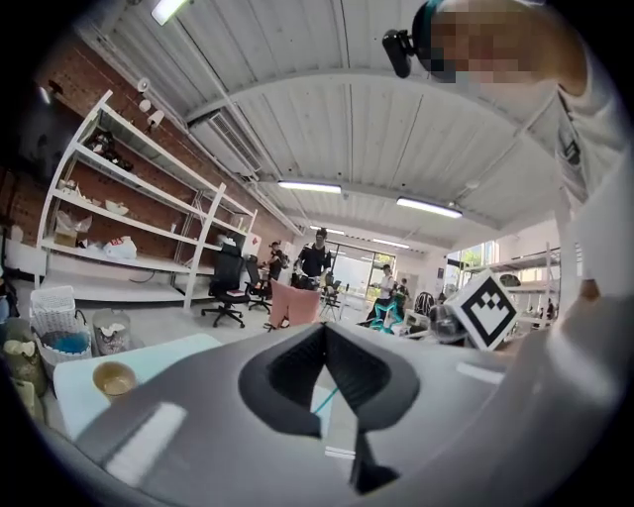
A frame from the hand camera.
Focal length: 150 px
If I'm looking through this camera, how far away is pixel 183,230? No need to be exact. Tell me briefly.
Roughly 2.0 metres.

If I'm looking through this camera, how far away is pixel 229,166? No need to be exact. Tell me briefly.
Roughly 2.4 metres.

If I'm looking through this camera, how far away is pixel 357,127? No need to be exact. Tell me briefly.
Roughly 1.5 metres.

